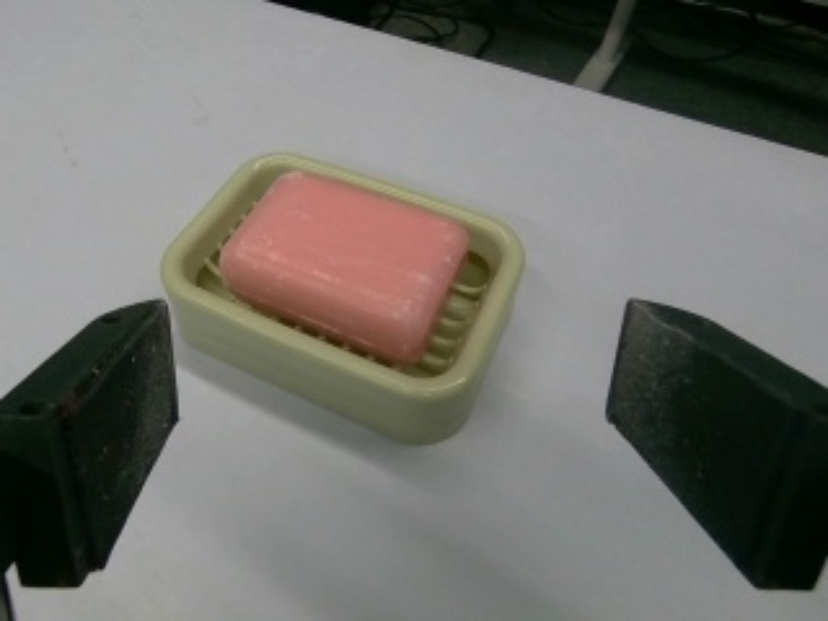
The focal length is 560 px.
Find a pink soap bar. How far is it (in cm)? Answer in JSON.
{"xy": [340, 257], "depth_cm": 19.0}
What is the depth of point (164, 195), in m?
0.275
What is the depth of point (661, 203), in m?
0.262
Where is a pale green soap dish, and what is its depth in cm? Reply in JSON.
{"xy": [410, 402], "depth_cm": 17.6}
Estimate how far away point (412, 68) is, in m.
0.331
